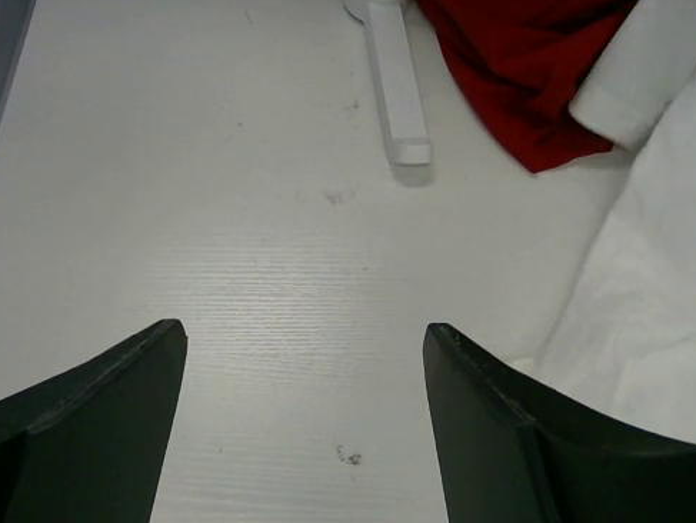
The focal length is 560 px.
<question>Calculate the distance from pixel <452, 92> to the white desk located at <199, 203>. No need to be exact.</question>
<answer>Close to 0.23 metres.</answer>
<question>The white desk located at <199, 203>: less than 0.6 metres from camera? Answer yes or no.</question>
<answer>Yes</answer>
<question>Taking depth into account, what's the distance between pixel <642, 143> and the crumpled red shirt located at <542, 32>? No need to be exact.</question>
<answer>They're about 0.11 metres apart.</answer>
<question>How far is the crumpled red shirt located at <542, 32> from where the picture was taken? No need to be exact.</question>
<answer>I'd estimate 0.43 metres.</answer>
